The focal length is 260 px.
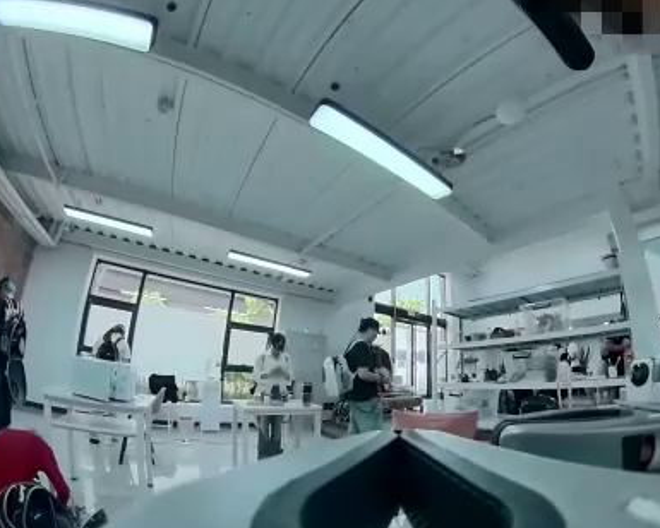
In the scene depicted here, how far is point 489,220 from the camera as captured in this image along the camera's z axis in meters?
2.65

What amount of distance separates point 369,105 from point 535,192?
1.85 m

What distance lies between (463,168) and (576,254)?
5280 mm

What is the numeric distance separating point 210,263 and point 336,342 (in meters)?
2.92

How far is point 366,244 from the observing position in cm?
366.2

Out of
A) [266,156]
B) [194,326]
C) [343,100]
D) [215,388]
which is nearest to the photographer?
[343,100]

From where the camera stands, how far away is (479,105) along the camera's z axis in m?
1.49

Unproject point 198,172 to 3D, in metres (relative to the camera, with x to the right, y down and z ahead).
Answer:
(-1.345, -0.932, 2.567)

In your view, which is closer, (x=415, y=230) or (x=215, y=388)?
(x=415, y=230)

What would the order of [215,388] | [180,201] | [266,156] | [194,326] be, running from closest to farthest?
1. [266,156]
2. [180,201]
3. [215,388]
4. [194,326]

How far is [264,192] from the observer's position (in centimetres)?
281.9

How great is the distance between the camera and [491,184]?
2148 millimetres

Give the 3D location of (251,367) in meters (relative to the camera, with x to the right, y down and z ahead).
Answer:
(-1.627, 2.002, 4.921)

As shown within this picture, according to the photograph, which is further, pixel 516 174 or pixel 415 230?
pixel 415 230

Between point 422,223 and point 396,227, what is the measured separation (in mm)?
328

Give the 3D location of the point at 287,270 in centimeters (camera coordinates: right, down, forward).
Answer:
(-61.1, 8.1, 375.1)

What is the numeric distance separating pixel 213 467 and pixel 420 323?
5.41 m

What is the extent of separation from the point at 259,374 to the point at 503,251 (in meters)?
3.35

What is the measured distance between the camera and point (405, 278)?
13.198 feet

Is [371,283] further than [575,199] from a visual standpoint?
Yes

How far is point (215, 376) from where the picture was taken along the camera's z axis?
13.173 ft

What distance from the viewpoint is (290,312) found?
5.27 metres

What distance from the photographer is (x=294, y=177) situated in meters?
2.56
